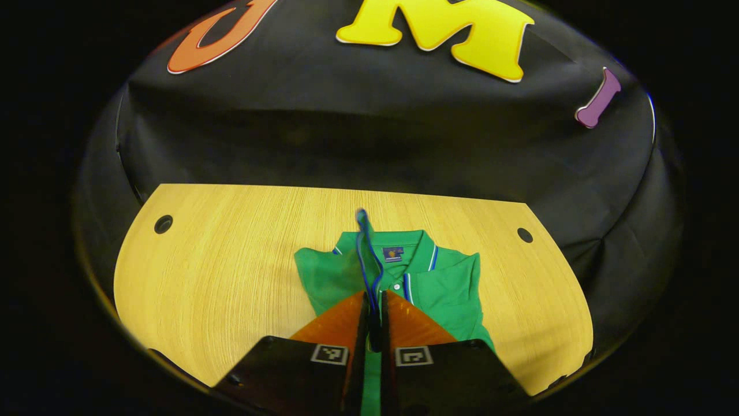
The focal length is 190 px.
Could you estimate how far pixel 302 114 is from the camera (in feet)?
0.76

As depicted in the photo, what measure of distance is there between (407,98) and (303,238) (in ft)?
0.93

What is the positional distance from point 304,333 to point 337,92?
0.30 metres

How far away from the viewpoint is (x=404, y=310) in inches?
4.11

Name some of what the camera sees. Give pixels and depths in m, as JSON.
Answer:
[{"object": "tabletop", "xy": [231, 254], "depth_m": 0.201}, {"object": "green shirt", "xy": [444, 289], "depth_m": 0.214}]

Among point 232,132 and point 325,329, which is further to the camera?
point 232,132

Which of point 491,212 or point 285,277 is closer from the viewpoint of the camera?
point 285,277

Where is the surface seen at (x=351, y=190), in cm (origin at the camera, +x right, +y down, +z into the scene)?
(-3.6, -4.7, 36.5)

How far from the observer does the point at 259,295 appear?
0.573 ft

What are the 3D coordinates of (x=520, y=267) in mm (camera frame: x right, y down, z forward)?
(307, 129, 265)

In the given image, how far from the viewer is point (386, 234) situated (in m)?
0.28

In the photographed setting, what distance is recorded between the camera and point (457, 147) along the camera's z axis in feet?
1.02

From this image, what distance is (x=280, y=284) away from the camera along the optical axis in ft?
0.64

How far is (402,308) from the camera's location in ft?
0.35

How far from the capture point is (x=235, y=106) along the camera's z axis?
0.610 feet

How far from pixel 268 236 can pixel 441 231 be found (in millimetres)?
273

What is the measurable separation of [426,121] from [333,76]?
0.545 ft

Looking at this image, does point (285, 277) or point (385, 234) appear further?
point (385, 234)
